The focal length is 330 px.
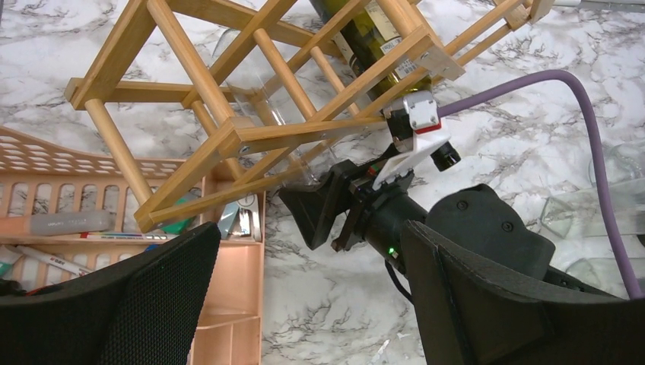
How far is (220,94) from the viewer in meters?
0.202

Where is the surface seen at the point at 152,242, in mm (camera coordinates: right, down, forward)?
(-185, 59, 350)

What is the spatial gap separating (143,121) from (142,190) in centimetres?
21.4

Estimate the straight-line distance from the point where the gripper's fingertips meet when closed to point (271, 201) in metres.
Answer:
0.286

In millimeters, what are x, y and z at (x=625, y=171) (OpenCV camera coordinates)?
(506, -25, 550)

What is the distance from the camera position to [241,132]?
0.191m

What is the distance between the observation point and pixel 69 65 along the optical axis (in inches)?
16.34

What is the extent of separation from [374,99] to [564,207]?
365 mm

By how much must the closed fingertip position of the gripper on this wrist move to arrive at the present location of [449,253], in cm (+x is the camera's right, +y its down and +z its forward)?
(4.5, 0.2, -4.9)

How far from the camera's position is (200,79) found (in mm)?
200

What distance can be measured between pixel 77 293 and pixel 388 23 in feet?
1.283

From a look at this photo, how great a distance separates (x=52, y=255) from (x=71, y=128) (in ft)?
0.498

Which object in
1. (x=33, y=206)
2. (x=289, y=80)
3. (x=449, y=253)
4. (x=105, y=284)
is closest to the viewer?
(x=105, y=284)

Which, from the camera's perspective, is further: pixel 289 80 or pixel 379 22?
pixel 379 22

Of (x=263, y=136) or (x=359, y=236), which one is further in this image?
(x=359, y=236)

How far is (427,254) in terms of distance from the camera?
0.372ft

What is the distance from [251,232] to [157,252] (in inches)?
11.50

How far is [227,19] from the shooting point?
0.268 meters

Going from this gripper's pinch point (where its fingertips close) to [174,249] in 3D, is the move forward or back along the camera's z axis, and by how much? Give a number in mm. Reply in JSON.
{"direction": "back", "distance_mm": 43}

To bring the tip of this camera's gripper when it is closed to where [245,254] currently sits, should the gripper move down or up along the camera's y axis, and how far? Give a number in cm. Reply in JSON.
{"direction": "down", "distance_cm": 6.0}

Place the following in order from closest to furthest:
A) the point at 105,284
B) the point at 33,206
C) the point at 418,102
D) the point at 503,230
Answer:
1. the point at 105,284
2. the point at 503,230
3. the point at 418,102
4. the point at 33,206

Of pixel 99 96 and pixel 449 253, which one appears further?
pixel 99 96

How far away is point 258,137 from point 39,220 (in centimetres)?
31.6

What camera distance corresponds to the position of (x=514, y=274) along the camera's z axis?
3.38 inches

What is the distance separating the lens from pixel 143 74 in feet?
1.412

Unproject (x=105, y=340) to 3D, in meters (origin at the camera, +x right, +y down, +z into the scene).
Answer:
(-0.049, 0.034, 0.072)

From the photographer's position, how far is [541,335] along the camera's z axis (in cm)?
5.6
